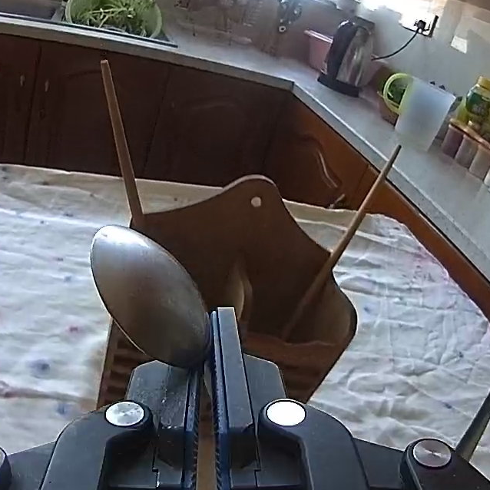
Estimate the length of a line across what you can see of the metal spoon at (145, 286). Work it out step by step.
Actual size ~ 3.6 cm
Edges: (106, 226), (196, 366)
Size in pixels = sqrt((196 - 106)**2 + (366 - 226)**2) = 166 px
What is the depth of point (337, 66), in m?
1.398
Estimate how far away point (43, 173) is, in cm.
55.3
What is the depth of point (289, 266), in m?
0.319
